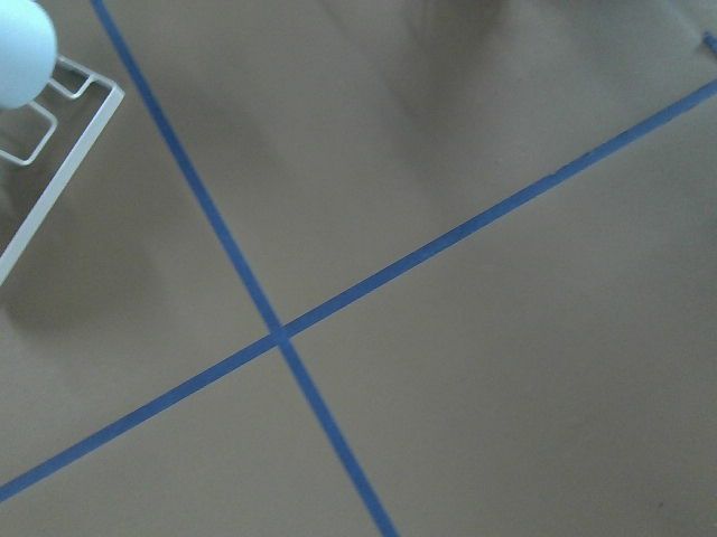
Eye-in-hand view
1. Measure the straight-line distance from pixel 266,122 to pixel 538,490. Answer in inches. Digits only.
12.7
2. Work out how far pixel 266,122 is from the camera's viewpoint. Answer in inches. Digits only.
15.8
3. Tell me which of pixel 538,490 and pixel 186,213 is more distant from the lens.
pixel 186,213
4. In this photo, does pixel 627,401 lie less than 7 inches from the point the shot was taken from?
No
5. Give me the range from the camera to pixel 530,86. Answer in inches. Digits only.
15.7
6. How far apart are pixel 698,266 and pixel 530,86 in real space, point to point? Answer in inches. Digits only.
7.0
